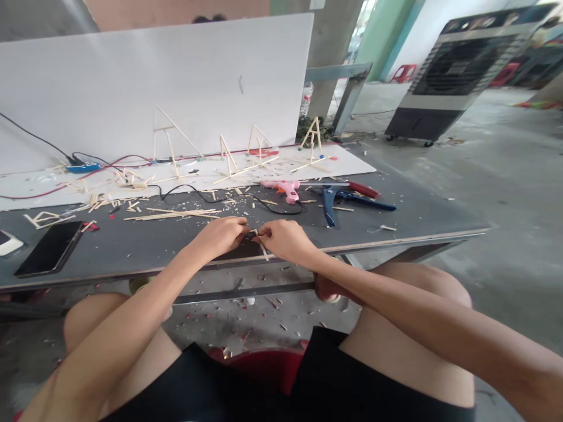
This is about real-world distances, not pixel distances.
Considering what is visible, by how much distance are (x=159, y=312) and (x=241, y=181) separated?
44.6 cm

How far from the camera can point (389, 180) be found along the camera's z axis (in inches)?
24.27

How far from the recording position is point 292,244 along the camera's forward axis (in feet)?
0.979

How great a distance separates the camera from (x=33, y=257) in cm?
27.6

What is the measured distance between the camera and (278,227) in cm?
32.0

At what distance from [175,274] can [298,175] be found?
484mm

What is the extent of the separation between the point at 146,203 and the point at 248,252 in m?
0.342

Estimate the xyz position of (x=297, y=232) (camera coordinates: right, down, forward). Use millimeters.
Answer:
(22, 47, 318)

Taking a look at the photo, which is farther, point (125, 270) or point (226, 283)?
point (226, 283)

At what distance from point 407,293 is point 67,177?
0.992 meters

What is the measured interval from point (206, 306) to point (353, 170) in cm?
100.8

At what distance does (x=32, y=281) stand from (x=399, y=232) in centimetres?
73.9

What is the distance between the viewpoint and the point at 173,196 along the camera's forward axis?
47.8 centimetres

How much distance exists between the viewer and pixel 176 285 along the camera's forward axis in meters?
0.246

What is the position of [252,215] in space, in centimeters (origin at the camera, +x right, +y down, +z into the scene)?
(-7.1, 1.5, 44.4)

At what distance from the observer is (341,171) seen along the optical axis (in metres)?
0.637

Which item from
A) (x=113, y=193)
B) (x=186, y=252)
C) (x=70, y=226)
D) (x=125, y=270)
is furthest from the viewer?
(x=113, y=193)

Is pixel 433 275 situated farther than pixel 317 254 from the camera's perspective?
Yes

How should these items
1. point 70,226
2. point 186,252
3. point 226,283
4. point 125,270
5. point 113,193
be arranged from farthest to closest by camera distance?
point 226,283
point 113,193
point 70,226
point 125,270
point 186,252

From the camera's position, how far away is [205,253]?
0.929 feet

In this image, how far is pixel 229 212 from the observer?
44.4cm

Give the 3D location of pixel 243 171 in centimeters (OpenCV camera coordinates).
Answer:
(-12.4, -16.8, 59.0)

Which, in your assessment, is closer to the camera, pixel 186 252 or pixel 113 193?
pixel 186 252
